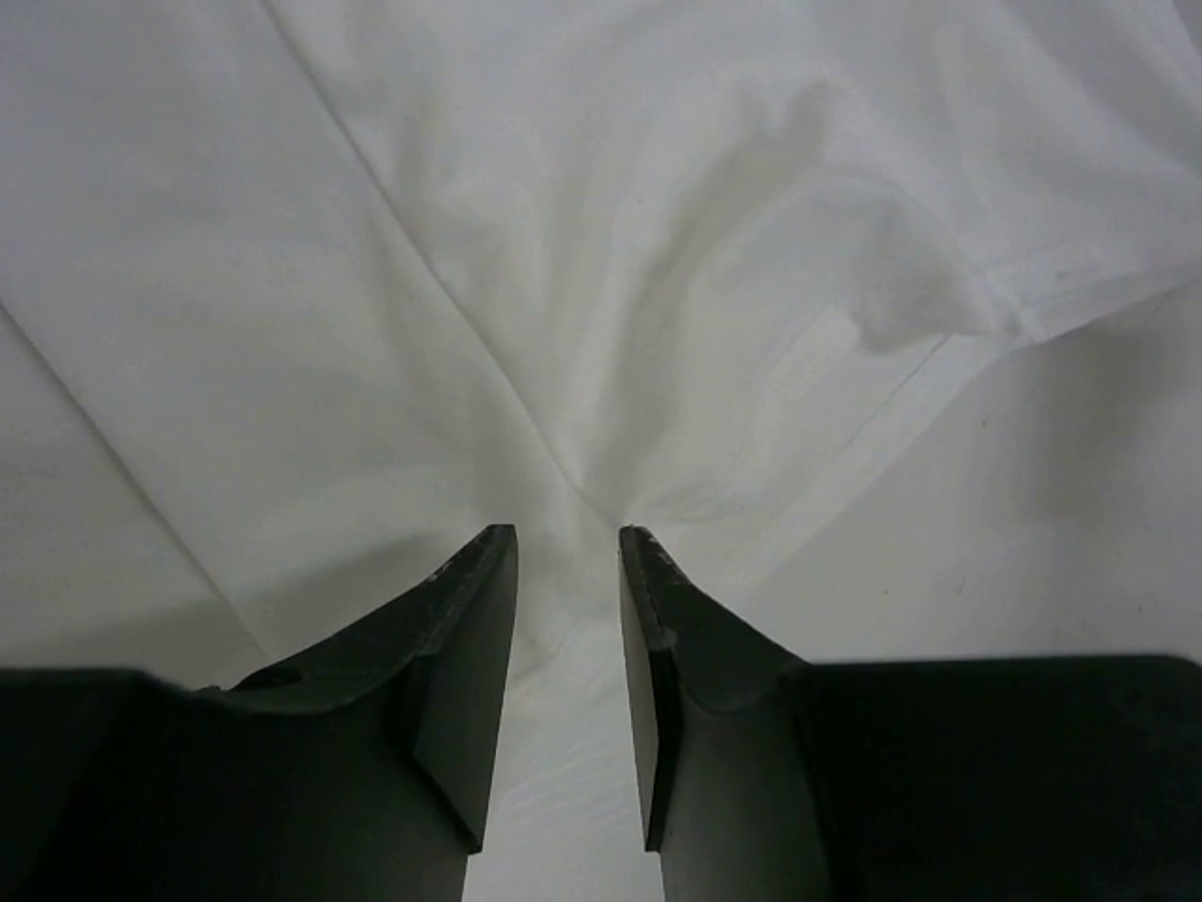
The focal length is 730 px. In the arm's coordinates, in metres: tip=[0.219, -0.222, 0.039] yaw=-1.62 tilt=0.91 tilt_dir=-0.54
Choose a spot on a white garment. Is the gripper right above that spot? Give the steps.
White garment: pixel (372, 280)
Where the gripper would land: (504, 520)
Gap right in the image ~ -0.030 m
Gap up in the image ~ 0.054 m
Image right, in the arm's axes = (cos(yaw), sin(yaw)) = (cos(-1.62), sin(-1.62)) = (-0.049, -0.999)
Image up, in the arm's axes = (-sin(yaw), cos(yaw)) = (0.999, -0.049)
Move = gap right * image right + gap up * image up = -0.030 * (-0.049, -0.999) + 0.054 * (0.999, -0.049) = (0.055, 0.027) m
New position = tip + move = (0.219, -0.222) + (0.055, 0.027) = (0.274, -0.195) m
Distance to move = sqrt(0.055**2 + 0.027**2) = 0.061 m
Lined up (within 0.02 m)? 0.061 >= 0.02, so no
